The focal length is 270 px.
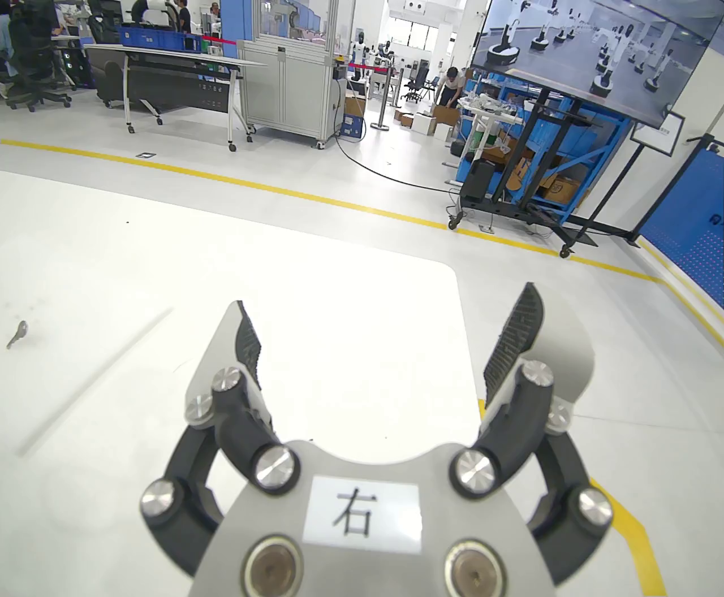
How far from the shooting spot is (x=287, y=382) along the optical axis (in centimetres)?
29.8

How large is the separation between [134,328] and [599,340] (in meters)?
1.982

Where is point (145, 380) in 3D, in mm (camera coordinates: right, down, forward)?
(-229, 99, 267)

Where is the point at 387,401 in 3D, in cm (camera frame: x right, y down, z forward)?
(2.4, 13.1, 30.4)

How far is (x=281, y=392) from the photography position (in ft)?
0.947

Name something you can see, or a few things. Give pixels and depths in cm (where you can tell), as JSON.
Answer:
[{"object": "key", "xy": [17, 334]}, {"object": "tabletop", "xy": [340, 282], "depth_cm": 42.6}, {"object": "sheet", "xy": [95, 384], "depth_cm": 25.3}]

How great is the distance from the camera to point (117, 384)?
0.848ft

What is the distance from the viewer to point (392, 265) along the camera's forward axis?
0.485m

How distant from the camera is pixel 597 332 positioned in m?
1.528

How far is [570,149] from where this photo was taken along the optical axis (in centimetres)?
224.8

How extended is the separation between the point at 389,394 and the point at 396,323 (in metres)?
0.107

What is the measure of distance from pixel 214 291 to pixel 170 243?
0.137 meters

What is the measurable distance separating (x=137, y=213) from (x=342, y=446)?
519 millimetres

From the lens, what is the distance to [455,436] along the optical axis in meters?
0.290

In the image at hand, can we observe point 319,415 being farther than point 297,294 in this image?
No

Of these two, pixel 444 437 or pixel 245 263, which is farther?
pixel 245 263

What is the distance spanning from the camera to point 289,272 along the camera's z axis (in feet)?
1.382
